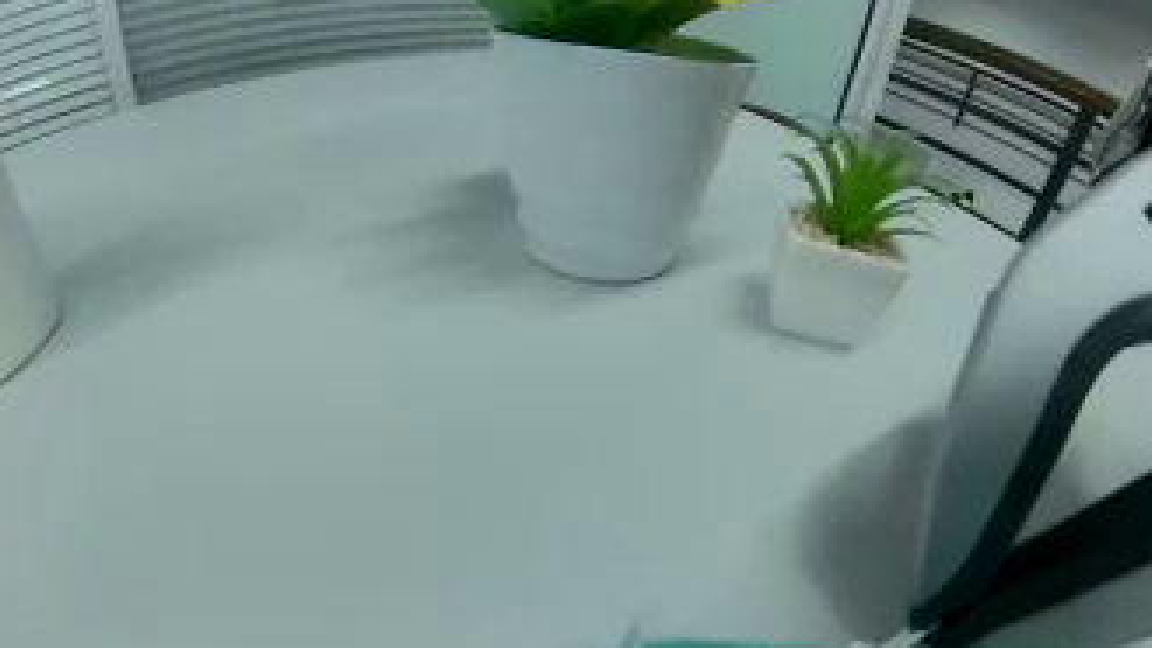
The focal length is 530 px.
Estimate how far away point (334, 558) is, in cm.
12.6
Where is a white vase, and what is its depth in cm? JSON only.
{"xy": [618, 138], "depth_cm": 17.4}
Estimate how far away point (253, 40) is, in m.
0.631
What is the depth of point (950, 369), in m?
0.215
